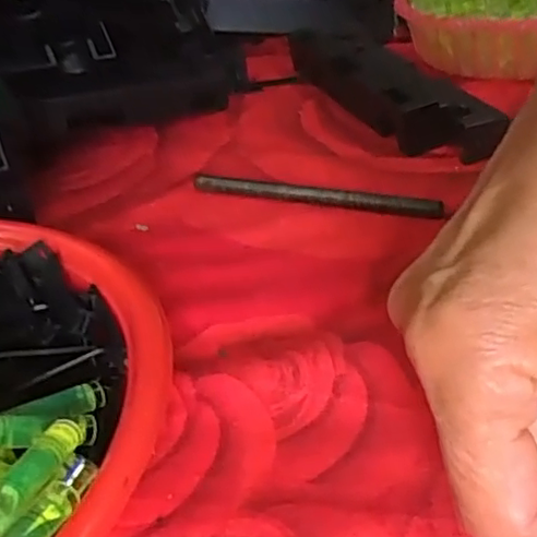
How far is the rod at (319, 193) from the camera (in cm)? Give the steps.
Opposite edges: (193, 181), (445, 210)
Actual size: about 13.3 cm
Size in pixels = sqrt((445 - 193)^2 + (210 - 181)^2) = 254 px
Focal length: about 700 px
Distance = focal length * actual size / size in pixels = 700 * 13.3 / 254 = 36.7 cm
